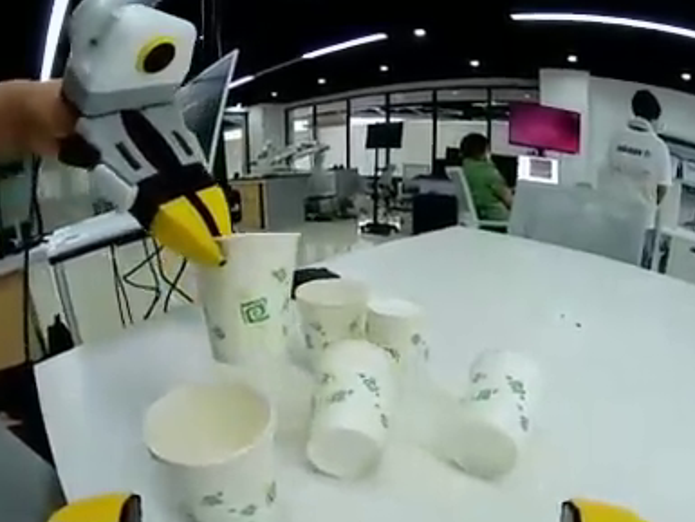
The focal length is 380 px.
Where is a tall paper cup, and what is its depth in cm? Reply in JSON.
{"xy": [333, 306], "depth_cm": 34.6}
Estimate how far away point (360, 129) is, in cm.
510.8
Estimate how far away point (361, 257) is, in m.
0.814
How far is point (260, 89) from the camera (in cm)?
499.4
